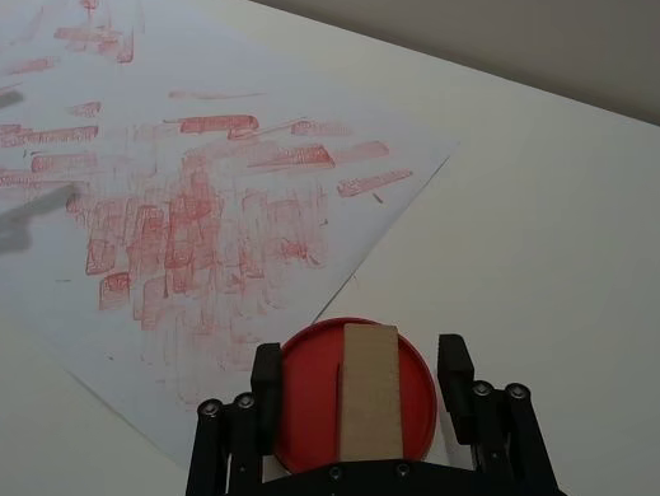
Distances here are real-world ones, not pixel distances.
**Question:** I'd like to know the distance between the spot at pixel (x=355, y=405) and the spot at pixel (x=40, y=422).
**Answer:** about 121 mm

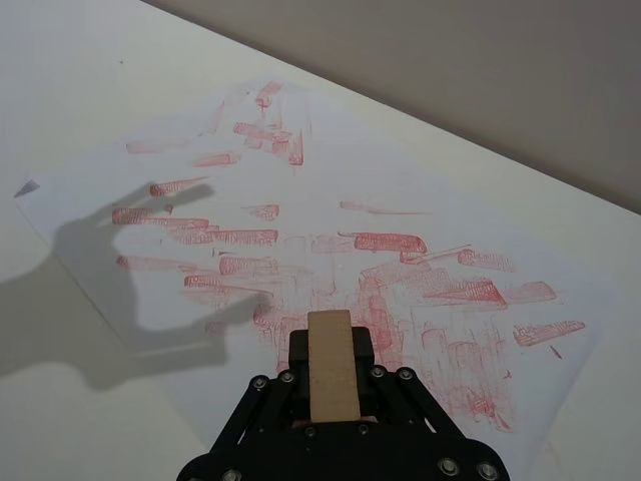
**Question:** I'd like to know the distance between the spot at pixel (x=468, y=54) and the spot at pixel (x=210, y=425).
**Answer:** about 273 mm

